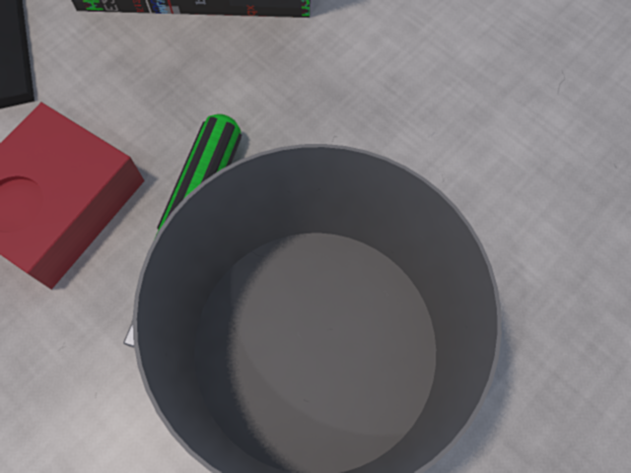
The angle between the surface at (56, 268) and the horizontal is 90°.
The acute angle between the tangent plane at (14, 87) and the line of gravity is 90°.
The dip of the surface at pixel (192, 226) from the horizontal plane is 87°.
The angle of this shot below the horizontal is 68°.
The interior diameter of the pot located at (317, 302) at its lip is 119 mm.
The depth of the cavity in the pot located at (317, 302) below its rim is 72 mm.
